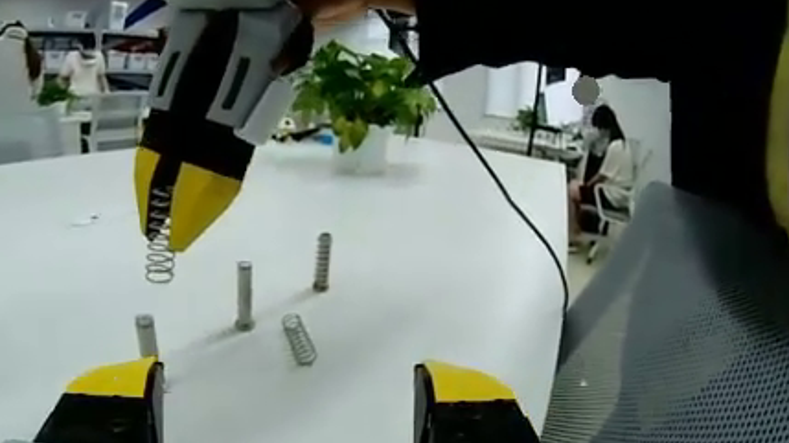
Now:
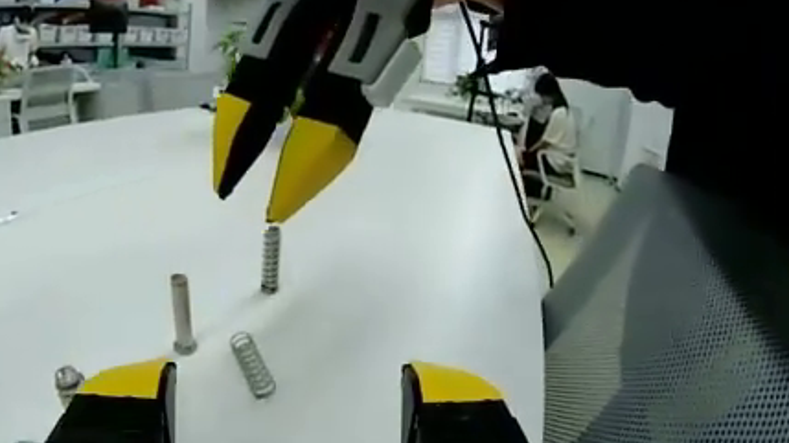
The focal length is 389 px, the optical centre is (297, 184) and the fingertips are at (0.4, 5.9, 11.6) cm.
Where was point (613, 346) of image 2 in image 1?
[618, 354]
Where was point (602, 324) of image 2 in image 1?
[615, 337]
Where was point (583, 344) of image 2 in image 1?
[594, 354]
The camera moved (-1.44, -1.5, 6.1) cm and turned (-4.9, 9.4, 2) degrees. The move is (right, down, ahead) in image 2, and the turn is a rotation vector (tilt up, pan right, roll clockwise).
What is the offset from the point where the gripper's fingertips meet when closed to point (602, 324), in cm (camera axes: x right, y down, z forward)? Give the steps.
In image 1: (615, 337)
Lens distortion: significant, but it mostly cancels in the depth
Corrected for the turn = (615, 337) rotated by (4.9, -9.4, -2) degrees = (518, 277)
Disparity in x = 518 - 602 = -84 px
Pixels from centre = 518 - 297 = 221 px
Depth = (focal length · move right - pixels from centre · move ahead) / disparity = (389 · (-1.44) - 221 · 6.1) / (-84) = (-560.16 - 1348.1) / (-84) = -1908.26 / (-84) = 22.7 cm
Right of the camera ≈ 24.7 cm
Down from the camera ≈ 11.3 cm
From the fingertips = (right, down, depth) - fingertips = (24.7, 11.3, 22.7) - (0.4, 5.9, 11.6) = (24.3, 5.4, 11.1) cm
Between the fingers? no
